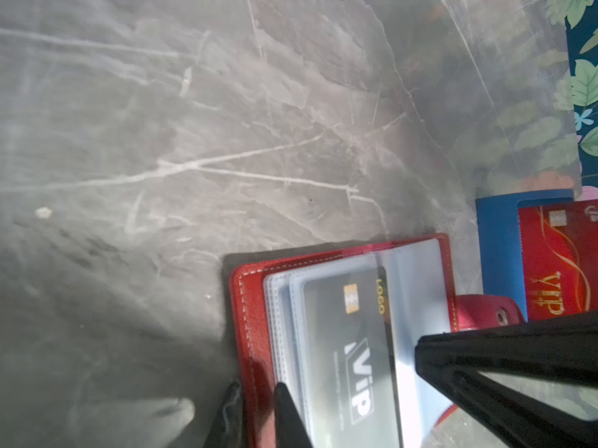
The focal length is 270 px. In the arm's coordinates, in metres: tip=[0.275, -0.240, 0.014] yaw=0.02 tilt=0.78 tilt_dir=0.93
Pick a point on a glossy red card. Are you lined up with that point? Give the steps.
Glossy red card: pixel (568, 259)
Where the gripper would land, going straight down: (265, 395)
Offset right in the image ≈ 0.233 m
Offset up in the image ≈ 0.050 m
Image right, in the arm's axes = (cos(yaw), sin(yaw)) = (cos(0.02), sin(0.02)) = (1.000, 0.020)
Image up, in the arm's axes = (-sin(yaw), cos(yaw)) = (-0.020, 1.000)
Move = offset right · image right + offset up · image up = 0.233 · (1.000, 0.020) + 0.050 · (-0.020, 1.000) = (0.232, 0.055) m
New position = tip + move = (0.275, -0.240) + (0.232, 0.055) = (0.507, -0.185) m
Distance to move = √(0.232² + 0.055²) = 0.238 m
Lined up (within 0.02 m)? 0.238 ≥ 0.02, so no
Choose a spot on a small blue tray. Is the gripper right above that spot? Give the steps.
Small blue tray: pixel (496, 250)
Where the gripper would land, going straight down: (265, 395)
Offset right in the image ≈ 0.205 m
Offset up in the image ≈ 0.057 m
Image right, in the arm's axes = (cos(yaw), sin(yaw)) = (cos(0.02), sin(0.02)) = (1.000, 0.020)
Image up, in the arm's axes = (-sin(yaw), cos(yaw)) = (-0.020, 1.000)
Move = offset right · image right + offset up · image up = 0.205 · (1.000, 0.020) + 0.057 · (-0.020, 1.000) = (0.204, 0.061) m
New position = tip + move = (0.275, -0.240) + (0.204, 0.061) = (0.479, -0.179) m
Distance to move = √(0.204² + 0.061²) = 0.213 m
Lined up (within 0.02 m)? 0.213 ≥ 0.02, so no
